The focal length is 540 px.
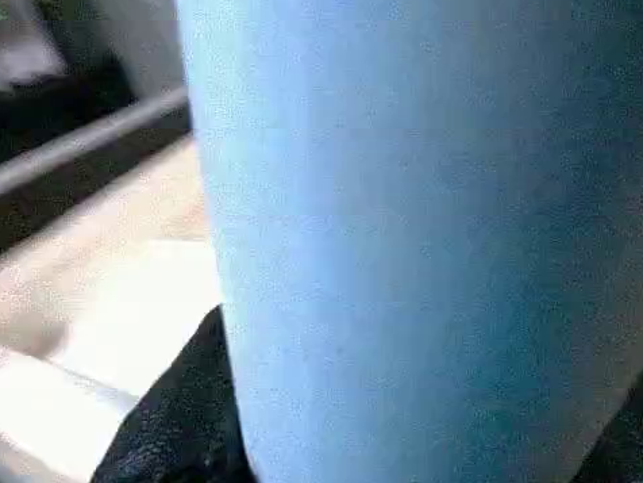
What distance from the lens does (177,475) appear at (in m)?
0.061

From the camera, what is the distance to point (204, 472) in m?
0.064

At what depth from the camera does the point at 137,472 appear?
0.061 metres

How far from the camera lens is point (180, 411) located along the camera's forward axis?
6.8 centimetres

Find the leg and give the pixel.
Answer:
[442, 232]
